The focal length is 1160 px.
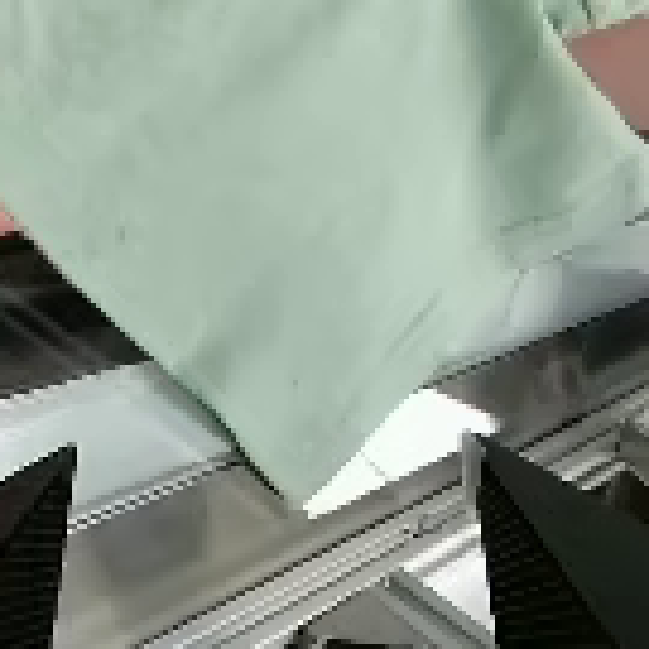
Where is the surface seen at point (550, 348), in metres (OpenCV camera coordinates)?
(0.088, 0.009, 0.455)

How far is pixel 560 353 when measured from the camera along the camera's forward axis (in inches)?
18.24

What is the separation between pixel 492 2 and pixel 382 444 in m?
0.149

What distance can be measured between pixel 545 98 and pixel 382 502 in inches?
5.93

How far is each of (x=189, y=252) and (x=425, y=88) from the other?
0.087 meters

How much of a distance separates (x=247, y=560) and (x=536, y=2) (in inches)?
7.27

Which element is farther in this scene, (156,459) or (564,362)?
(564,362)

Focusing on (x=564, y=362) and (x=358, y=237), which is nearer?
(x=358, y=237)

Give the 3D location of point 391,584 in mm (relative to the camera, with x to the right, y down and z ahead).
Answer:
(22, 83, 374)

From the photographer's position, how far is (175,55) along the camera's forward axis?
0.254 m

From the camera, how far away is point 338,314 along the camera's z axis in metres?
0.332

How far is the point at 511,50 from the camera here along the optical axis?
33.1 cm

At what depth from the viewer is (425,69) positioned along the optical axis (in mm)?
318

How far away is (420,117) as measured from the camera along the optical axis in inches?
12.82

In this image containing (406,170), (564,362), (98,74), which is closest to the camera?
(98,74)

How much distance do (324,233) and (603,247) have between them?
0.170 m

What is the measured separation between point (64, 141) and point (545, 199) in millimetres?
167

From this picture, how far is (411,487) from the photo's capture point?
0.417 metres

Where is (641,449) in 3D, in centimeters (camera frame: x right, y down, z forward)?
(13.2, 5.2, 49.0)

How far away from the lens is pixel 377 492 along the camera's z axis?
40.1 centimetres

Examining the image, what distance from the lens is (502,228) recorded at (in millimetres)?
363

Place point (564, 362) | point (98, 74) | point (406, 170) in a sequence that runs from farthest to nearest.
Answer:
point (564, 362), point (406, 170), point (98, 74)

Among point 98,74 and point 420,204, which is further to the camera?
point 420,204
